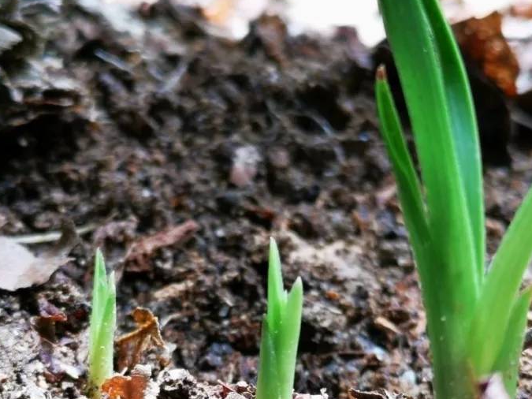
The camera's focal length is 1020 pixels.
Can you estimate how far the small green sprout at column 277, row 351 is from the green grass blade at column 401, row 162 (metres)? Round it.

0.04

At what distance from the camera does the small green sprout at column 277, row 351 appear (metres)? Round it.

0.19

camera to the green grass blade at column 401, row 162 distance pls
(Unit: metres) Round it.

0.18

